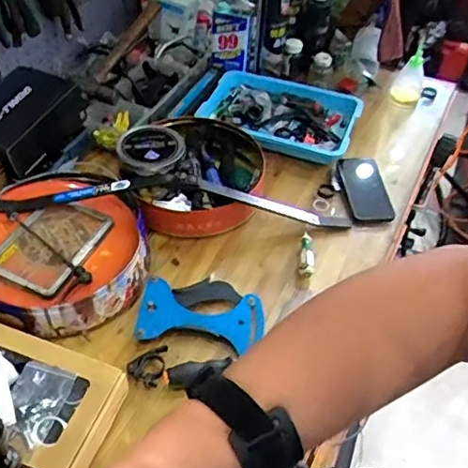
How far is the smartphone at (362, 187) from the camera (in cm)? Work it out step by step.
Edge pixels: (354, 157), (375, 223)
True size parallel to the image plane ≈ 13.7 cm
Size in the image = √((375 - 354)² + (223 - 157)²) = 69 px
Focal length ≈ 550 px
Distance = focal length · true size / size in the image = 550 · 13.7 / 69 = 109.2 cm
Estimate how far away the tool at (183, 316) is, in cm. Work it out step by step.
Edge pixels: (140, 304), (266, 322)
True size parallel to the image plane ≈ 20.0 cm
Size in the image = √((266 - 140)² + (322 - 304)²) = 127 px
Distance = focal length · true size / size in the image = 550 · 20.0 / 127 = 86.6 cm
